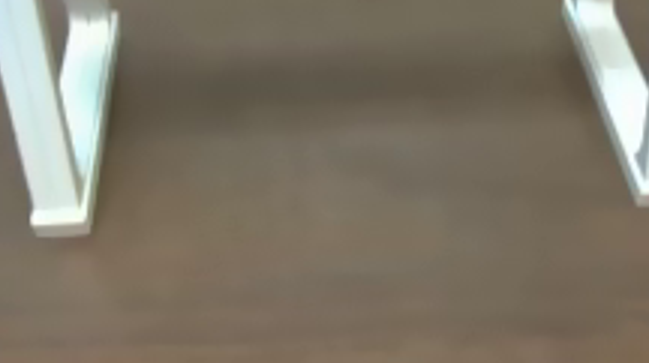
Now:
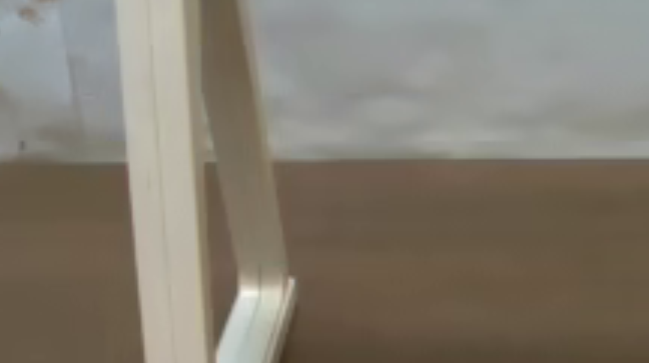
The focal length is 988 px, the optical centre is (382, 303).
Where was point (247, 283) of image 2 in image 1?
[77, 18]
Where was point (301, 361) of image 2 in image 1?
[130, 85]
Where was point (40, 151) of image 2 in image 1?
out of view
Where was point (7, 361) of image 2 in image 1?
out of view
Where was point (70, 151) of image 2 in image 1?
out of view
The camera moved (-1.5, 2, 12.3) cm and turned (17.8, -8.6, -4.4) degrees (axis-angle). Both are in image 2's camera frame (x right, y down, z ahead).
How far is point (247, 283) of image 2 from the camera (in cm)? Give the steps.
Same point in image 1: (77, 18)
Lens distortion: small
Without the rotation = (77, 18) rotated by (-17.8, 8.6, 4.4) degrees = (253, 321)
Disparity in y = 321 − 283 = 38 px
Pixels from centre = 321 − 303 = 18 px
Depth = (focal length × move down − pixels from centre × move ahead) / disparity = (988 × 2 − 18 × 12.3) / 38 = (1976 − 221.4) / 38 = 1754.6 / 38 = 46.2 cm
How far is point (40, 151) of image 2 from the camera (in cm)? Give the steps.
Same point in image 1: out of view, so can't triangulate
Depth ≈ 63.5 cm
